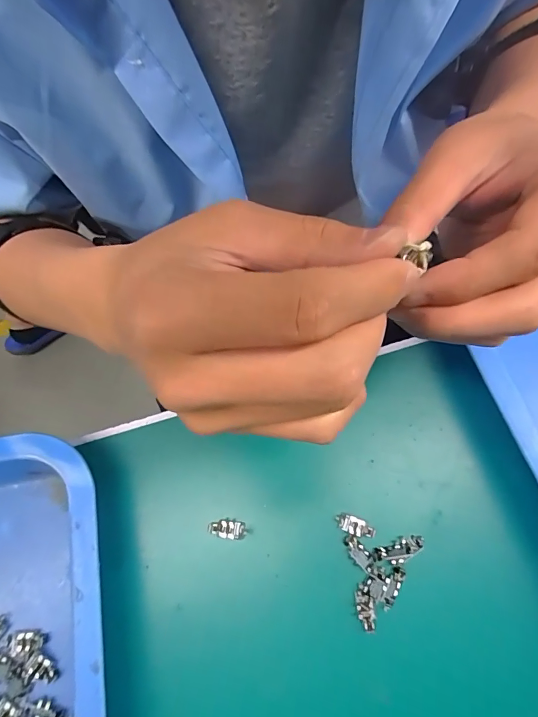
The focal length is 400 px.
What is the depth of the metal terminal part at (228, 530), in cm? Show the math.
Edge pixels: (208, 526), (248, 531)
Real span ≈ 2.8 cm
Span in the image = √((248 - 208)² + (531 - 526)²) = 40 px
Depth = focal length · real span / span in the image = 400 · 2.8 / 40 = 28.0 cm
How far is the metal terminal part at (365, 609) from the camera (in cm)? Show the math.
Edge pixels: (365, 580), (368, 632)
Real span ≈ 3.3 cm
Span in the image = √((368 - 365)² + (632 - 580)²) = 52 px
Depth = focal length · real span / span in the image = 400 · 3.3 / 52 = 25.4 cm
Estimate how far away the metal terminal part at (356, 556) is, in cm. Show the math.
Edge pixels: (344, 537), (372, 568)
Real span ≈ 2.8 cm
Span in the image = √((372 - 344)² + (568 - 537)²) = 42 px
Depth = focal length · real span / span in the image = 400 · 2.8 / 42 = 26.7 cm
